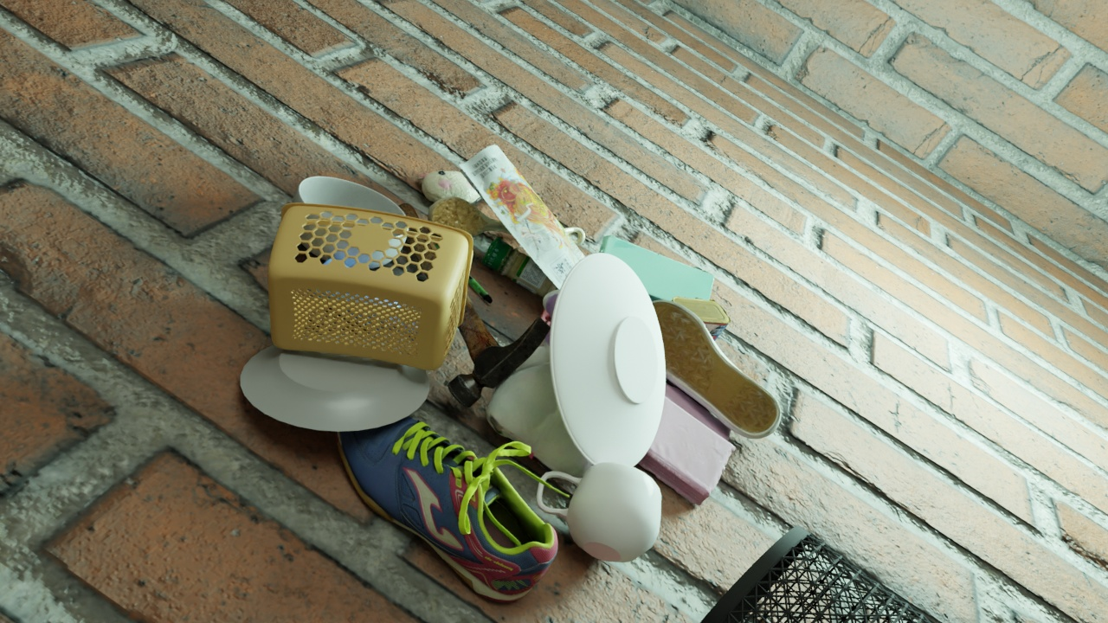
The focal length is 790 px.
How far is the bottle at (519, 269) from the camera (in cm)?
104.7
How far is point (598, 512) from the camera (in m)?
0.724
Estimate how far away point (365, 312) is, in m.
0.835
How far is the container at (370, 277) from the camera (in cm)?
78.0
